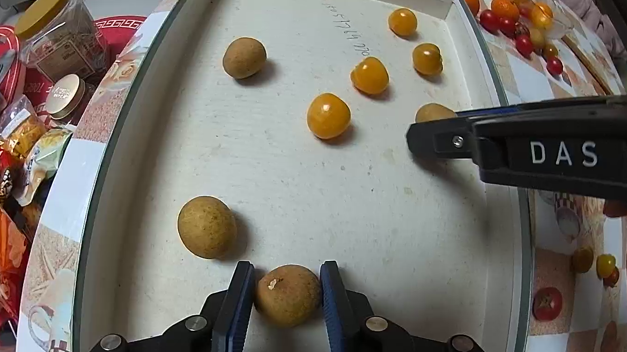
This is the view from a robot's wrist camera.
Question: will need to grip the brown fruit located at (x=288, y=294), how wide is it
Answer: ~1 in.

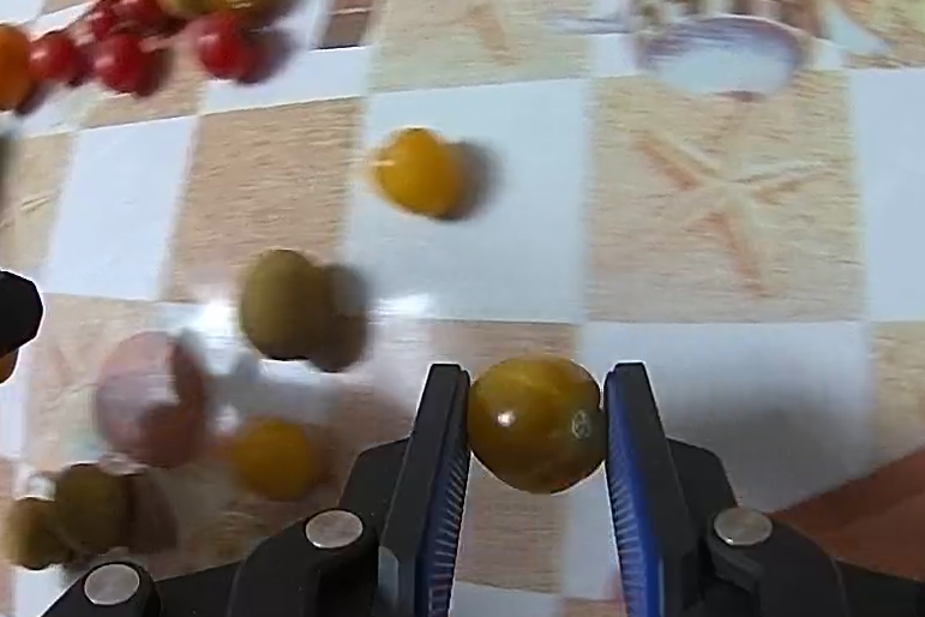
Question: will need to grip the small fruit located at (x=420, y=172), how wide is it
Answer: ~1 in.

